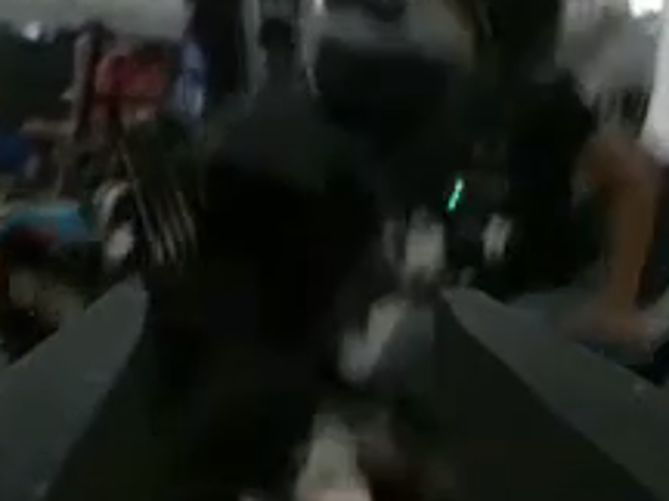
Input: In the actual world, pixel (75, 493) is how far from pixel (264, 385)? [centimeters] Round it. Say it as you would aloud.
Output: twenty-five centimetres
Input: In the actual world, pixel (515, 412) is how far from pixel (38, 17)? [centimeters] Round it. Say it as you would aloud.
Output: five hundred forty-nine centimetres
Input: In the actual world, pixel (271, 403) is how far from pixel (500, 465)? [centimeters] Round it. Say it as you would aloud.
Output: twenty-three centimetres
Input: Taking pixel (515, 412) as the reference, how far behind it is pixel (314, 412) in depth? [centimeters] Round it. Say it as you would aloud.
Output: twenty-five centimetres
